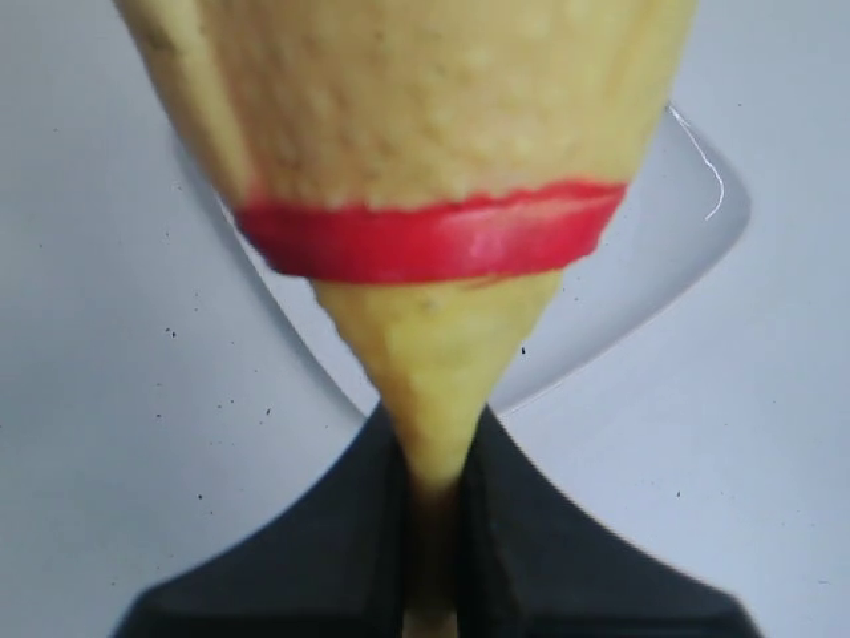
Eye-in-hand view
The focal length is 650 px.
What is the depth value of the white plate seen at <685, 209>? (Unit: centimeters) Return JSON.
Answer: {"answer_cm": 36}
